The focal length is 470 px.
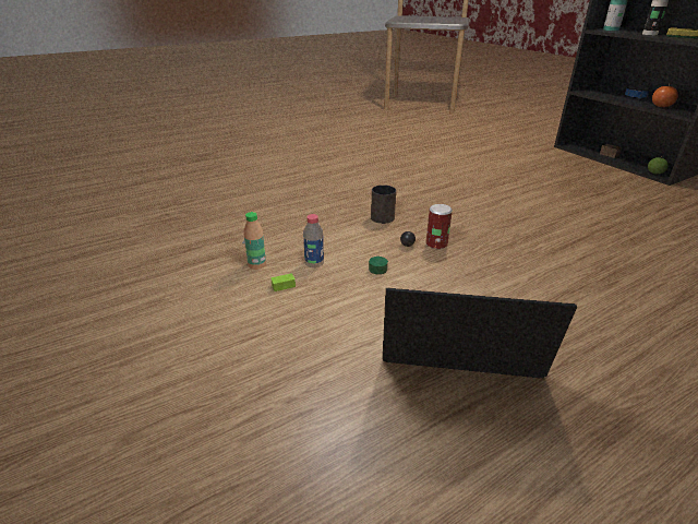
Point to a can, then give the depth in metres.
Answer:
(438, 226), 1.355 metres

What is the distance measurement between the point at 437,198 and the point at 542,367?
0.89 metres

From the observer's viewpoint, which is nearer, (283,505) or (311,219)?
(283,505)

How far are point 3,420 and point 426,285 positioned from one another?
95.5 cm

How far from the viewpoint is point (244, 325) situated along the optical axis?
1.10 m

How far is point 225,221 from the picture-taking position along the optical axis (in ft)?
5.08

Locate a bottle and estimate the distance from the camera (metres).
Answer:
(313, 242), 1.268 metres

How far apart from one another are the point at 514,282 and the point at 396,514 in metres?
0.73

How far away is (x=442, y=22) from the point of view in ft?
8.23

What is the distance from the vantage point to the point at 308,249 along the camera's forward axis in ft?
4.21

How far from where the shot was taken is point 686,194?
1.75 metres

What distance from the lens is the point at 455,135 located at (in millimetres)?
2335

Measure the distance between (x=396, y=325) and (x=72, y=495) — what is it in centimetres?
61.3

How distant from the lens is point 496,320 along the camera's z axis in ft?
2.85

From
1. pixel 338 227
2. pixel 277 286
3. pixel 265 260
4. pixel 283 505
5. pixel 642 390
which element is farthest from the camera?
pixel 338 227

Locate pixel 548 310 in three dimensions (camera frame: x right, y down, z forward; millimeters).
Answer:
(355, 87, 835)

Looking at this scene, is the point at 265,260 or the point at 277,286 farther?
the point at 265,260

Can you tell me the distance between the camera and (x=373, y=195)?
1.51 metres

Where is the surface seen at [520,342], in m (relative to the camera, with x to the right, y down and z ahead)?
(0.330, 0.154, 0.899)

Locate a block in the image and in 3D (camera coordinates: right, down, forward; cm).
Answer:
(283,282), at (-17.1, 5.2, 121.0)
